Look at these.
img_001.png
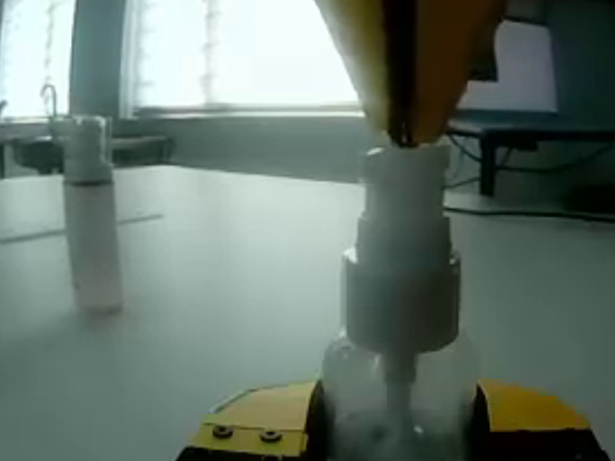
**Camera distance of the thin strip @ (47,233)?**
It's 47.8 cm away.

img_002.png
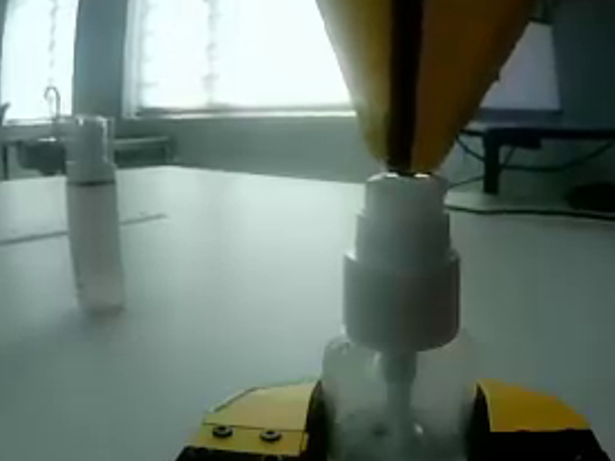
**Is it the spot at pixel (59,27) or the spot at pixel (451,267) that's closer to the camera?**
The spot at pixel (451,267) is nearer the lens.

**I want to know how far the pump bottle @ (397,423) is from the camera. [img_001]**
It's 8.5 cm away.

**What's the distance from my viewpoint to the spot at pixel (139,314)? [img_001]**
Estimated at 28.5 cm.

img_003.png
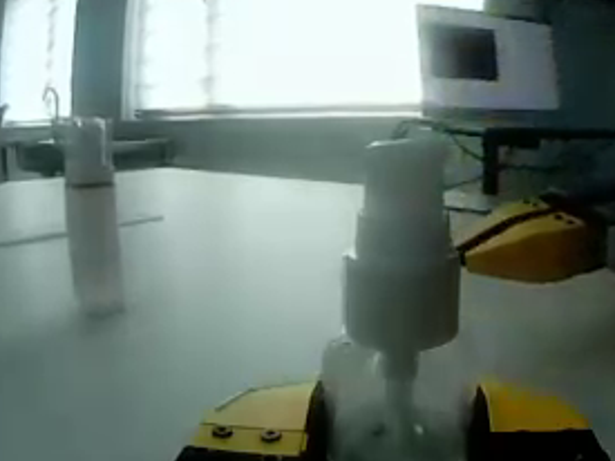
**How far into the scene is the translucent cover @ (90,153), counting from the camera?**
I'd say 25.8 cm.

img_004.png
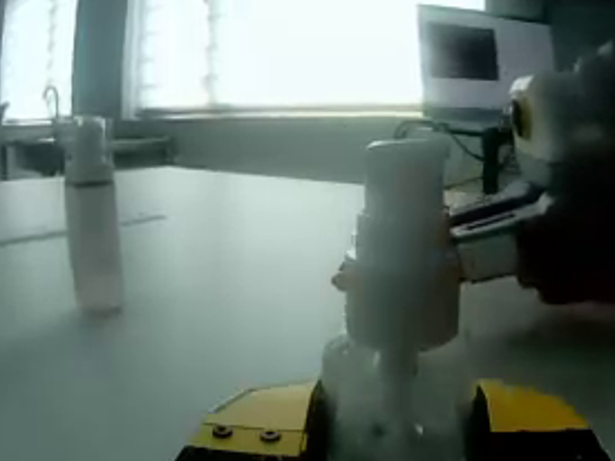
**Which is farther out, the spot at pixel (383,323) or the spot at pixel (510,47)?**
The spot at pixel (510,47) lies farther out.

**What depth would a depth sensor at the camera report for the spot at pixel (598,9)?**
The spot at pixel (598,9) sits about 81.7 cm away.

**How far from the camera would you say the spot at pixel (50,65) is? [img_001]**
Its depth is about 277.8 cm.

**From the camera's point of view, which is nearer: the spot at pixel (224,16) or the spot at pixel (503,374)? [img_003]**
Closer: the spot at pixel (503,374)

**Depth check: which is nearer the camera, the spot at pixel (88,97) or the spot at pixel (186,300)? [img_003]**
The nearer one is the spot at pixel (186,300).

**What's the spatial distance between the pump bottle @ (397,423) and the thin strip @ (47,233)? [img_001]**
Straight line: 50.0 cm.

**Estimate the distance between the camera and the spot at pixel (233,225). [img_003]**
Looks like 57.3 cm.

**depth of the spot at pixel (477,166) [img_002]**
It's about 109.1 cm away.

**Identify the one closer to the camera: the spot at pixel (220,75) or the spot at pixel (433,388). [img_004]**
Pretty sure it's the spot at pixel (433,388).

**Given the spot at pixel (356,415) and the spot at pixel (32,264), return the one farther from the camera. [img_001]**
I'd go with the spot at pixel (32,264).

